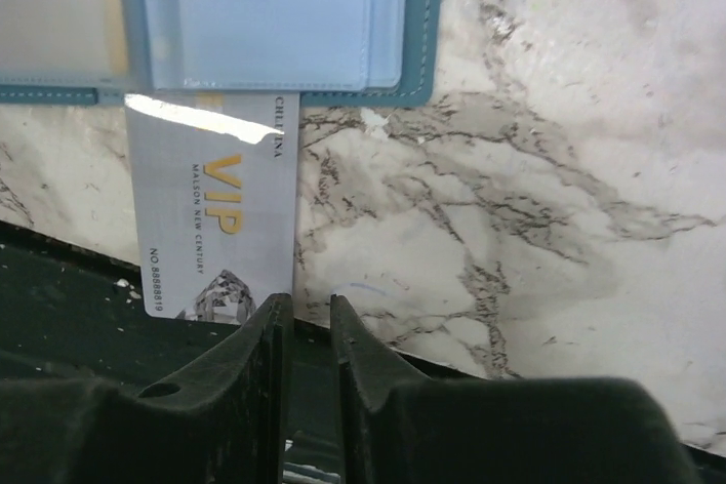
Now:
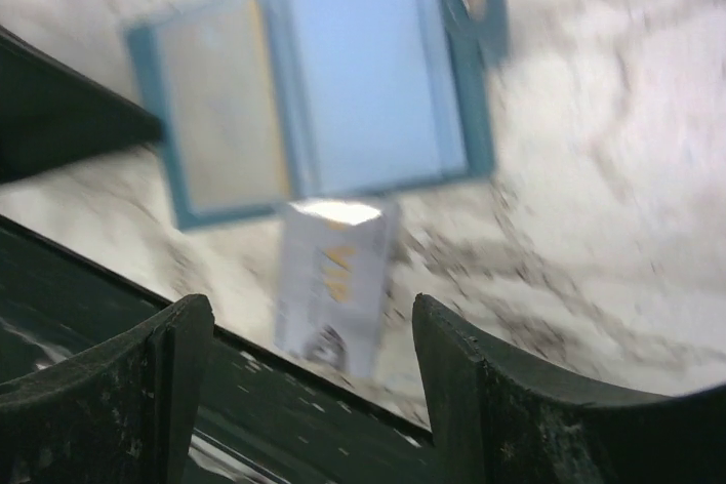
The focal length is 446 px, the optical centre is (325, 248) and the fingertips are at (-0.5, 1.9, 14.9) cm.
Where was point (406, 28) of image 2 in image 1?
out of view
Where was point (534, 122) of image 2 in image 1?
out of view
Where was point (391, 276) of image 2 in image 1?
[330, 146]
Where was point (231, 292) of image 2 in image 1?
[82, 189]
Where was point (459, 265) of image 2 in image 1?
[431, 126]
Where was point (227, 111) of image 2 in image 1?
out of view
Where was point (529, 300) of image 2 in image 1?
[516, 172]
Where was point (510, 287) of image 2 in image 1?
[494, 155]
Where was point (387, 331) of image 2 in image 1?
[327, 226]
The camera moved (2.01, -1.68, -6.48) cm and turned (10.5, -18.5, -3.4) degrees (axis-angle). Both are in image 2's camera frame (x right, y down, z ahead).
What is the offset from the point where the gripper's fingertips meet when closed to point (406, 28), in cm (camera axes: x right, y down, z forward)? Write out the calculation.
In image 1: out of view, so can't triangulate
Depth by eye ≈ 18.0 cm
Right of the camera = (x - centre x) * depth / focal length = (406 - 325) * 18.0 / 446 = 3.3 cm
Down from the camera = (y - centre y) * depth / focal length = (28 - 248) * 18.0 / 446 = -8.9 cm
From the fingertips = (right, down, depth) - fingertips = (3.3, -8.9, 18.0) - (-0.5, 1.9, 14.9) = (3.8, -10.8, 3.1) cm
Between the fingers? no
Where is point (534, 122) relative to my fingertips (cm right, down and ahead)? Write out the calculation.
In image 1: out of view, so can't triangulate
Depth by eye ≈ 17.0 cm
Right of the camera = (x - centre x) * depth / focal length = (534 - 325) * 17.0 / 446 = 8.0 cm
Down from the camera = (y - centre y) * depth / focal length = (122 - 248) * 17.0 / 446 = -4.8 cm
From the fingertips = (right, down, depth) - fingertips = (8.0, -4.8, 17.0) - (-0.5, 1.9, 14.9) = (8.5, -6.7, 2.1) cm
Between the fingers? no
